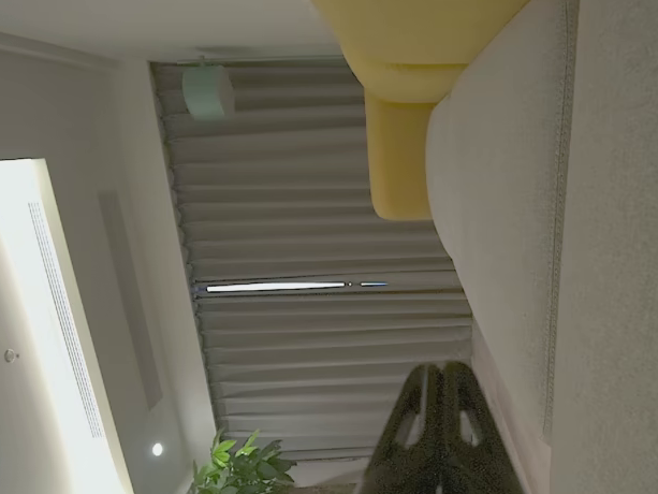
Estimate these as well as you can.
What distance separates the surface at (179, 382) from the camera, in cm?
Approx. 418.6 cm
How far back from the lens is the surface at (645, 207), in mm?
Approx. 224 mm
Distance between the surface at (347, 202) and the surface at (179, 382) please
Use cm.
Approx. 187.4 cm
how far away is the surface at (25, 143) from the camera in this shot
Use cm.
Approx. 307.4 cm
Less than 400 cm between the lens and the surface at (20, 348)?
Yes
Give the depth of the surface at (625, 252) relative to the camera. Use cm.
Approx. 24.4 cm
